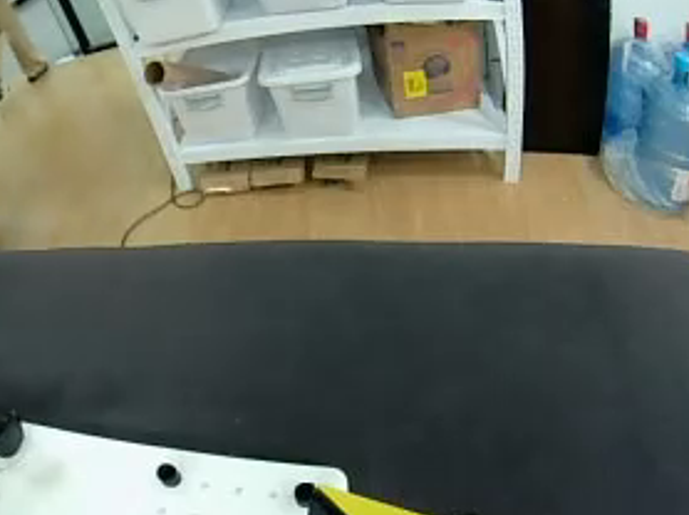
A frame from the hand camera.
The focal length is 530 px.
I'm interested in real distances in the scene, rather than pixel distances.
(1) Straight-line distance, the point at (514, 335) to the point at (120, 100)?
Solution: approximately 2.66 m
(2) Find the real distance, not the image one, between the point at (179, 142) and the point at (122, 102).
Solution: approximately 1.01 m
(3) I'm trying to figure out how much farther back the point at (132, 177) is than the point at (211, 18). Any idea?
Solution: approximately 0.60 m
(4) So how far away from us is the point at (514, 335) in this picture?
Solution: approximately 0.33 m
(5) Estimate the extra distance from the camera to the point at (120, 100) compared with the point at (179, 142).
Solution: approximately 0.78 m
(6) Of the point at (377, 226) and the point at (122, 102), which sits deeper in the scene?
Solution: the point at (122, 102)
